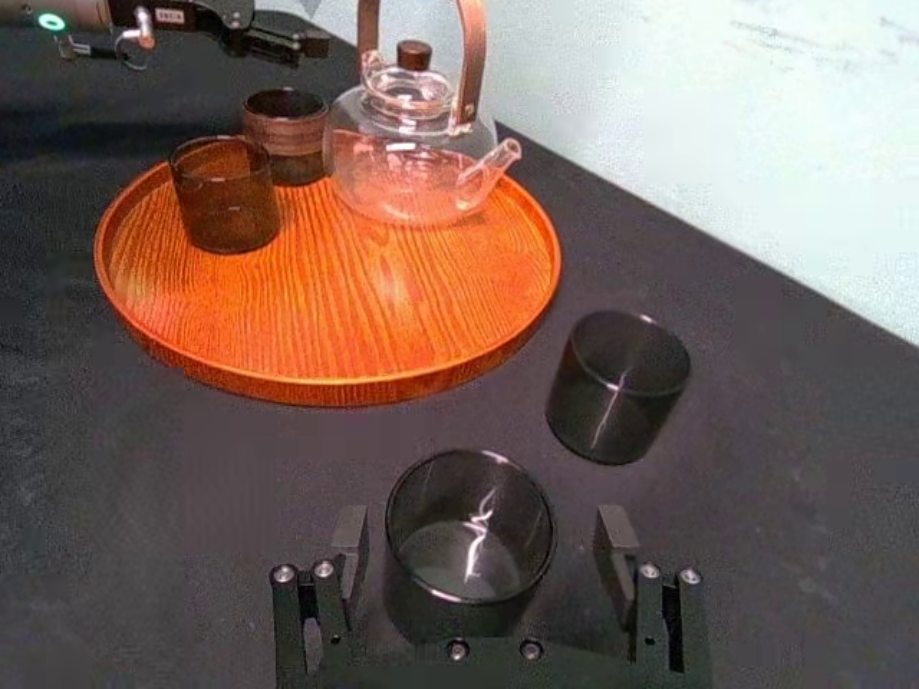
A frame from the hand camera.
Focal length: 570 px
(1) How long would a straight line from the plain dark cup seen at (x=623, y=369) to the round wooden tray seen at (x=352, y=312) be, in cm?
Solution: I get 17.7 cm.
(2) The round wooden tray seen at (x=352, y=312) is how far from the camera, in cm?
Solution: Estimated at 37.3 cm.
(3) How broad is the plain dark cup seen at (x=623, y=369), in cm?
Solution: The plain dark cup seen at (x=623, y=369): about 6.0 cm.
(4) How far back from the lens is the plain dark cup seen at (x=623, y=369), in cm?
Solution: Roughly 34.0 cm.
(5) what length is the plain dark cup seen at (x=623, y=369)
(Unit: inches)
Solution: Approximately 3.4 in.
